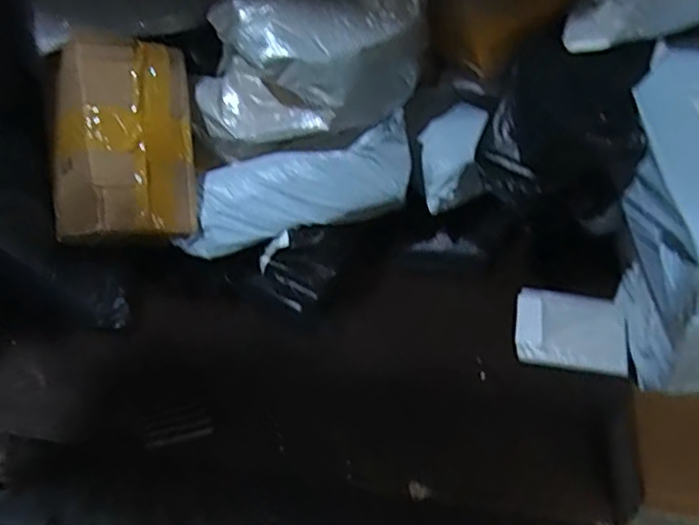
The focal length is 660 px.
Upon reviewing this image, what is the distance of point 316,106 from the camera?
74.6 centimetres

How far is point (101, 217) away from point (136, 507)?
315 millimetres

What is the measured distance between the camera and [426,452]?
2.466 feet

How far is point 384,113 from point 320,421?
1.188 ft

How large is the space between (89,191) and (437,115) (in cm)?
43.3

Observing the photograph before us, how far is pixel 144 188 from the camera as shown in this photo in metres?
0.74

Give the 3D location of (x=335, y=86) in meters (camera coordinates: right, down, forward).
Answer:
(-0.015, -0.190, 0.709)

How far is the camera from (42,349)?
2.653 feet

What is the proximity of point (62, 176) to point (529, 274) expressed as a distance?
60.9cm

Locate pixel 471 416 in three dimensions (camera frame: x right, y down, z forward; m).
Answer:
(0.145, 0.184, 0.790)

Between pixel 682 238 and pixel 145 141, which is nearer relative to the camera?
pixel 682 238

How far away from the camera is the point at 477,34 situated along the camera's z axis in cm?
71.8

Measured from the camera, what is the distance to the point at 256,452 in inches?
28.47

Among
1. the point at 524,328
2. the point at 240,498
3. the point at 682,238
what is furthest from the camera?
the point at 524,328

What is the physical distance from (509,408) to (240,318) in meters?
0.35

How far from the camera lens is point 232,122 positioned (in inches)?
31.34

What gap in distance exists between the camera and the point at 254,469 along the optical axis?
0.70m

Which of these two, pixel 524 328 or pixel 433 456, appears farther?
pixel 524 328

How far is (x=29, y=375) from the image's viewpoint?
792 mm

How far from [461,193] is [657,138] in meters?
0.29

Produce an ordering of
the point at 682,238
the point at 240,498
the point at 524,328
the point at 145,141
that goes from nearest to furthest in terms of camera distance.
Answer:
1. the point at 682,238
2. the point at 240,498
3. the point at 145,141
4. the point at 524,328

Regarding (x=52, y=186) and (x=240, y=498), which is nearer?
(x=240, y=498)

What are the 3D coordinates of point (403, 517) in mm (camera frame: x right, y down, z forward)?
(55, 262, 677)
